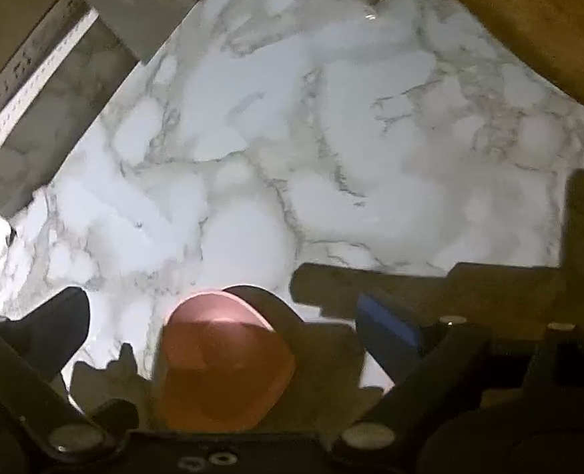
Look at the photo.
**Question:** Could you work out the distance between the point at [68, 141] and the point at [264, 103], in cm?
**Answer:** I'd say 14.0 centimeters.

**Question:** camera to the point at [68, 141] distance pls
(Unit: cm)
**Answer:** Approximately 31.4 centimeters.

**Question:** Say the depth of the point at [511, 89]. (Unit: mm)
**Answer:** It's 256 millimeters away.

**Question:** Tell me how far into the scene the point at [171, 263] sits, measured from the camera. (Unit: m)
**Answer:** The depth is 0.275 meters.

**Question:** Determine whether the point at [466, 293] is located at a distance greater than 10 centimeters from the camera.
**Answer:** yes

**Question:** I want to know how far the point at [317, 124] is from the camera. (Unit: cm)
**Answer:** Approximately 28.0 centimeters.

